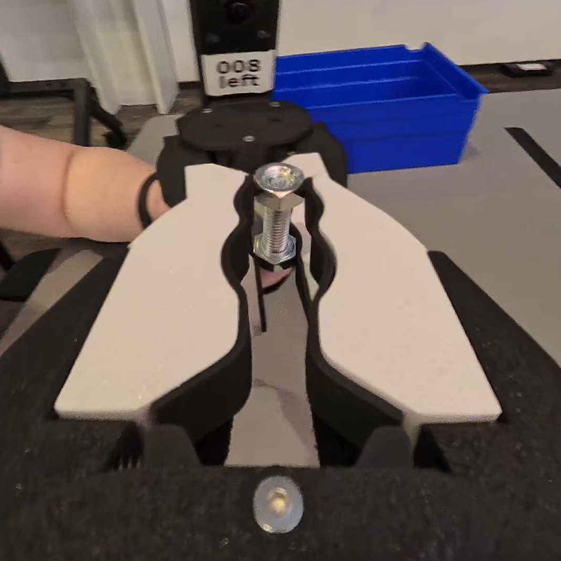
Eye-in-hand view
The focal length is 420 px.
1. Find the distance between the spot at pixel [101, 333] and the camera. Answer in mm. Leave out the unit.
76
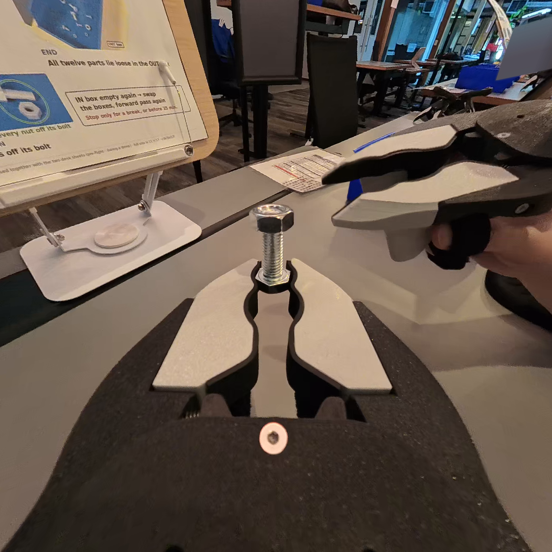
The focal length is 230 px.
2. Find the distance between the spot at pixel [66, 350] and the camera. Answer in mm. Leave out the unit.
245
